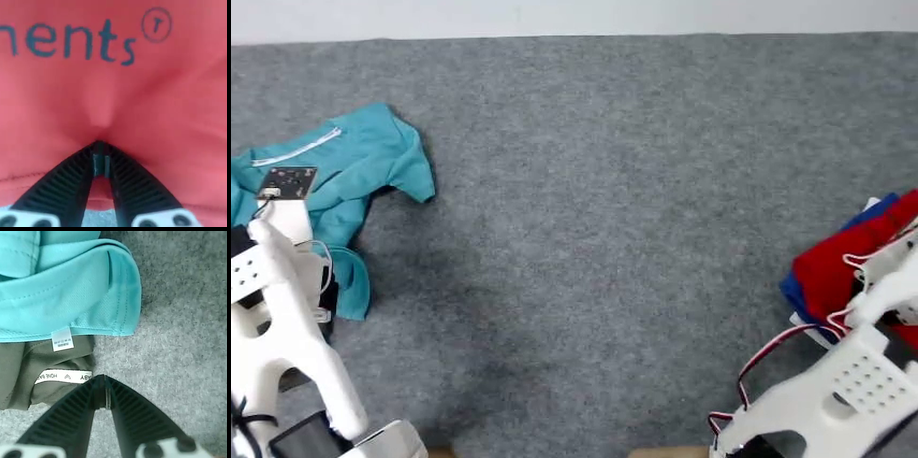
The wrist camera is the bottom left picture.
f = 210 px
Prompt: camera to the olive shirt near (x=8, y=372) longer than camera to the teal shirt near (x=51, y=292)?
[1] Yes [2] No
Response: 1

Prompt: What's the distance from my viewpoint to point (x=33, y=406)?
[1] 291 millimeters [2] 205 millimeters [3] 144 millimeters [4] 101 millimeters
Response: 2

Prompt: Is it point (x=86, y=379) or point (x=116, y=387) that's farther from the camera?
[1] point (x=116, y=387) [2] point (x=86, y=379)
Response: 2

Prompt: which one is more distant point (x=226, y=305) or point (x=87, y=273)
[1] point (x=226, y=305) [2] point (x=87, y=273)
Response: 1

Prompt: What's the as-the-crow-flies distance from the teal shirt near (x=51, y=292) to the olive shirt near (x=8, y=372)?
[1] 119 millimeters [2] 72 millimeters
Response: 2

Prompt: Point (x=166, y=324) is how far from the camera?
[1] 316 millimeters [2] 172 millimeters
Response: 2

